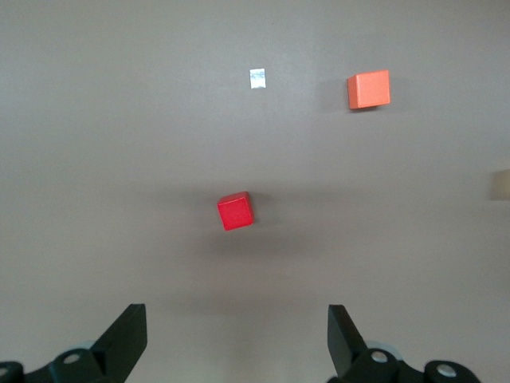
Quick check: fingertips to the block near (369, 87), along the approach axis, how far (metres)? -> 0.32 metres
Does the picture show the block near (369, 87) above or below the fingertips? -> above
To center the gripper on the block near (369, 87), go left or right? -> right
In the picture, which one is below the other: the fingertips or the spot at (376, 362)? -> the spot at (376, 362)
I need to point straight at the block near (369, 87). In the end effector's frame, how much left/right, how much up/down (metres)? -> right by 0.18 metres / up by 0.20 metres
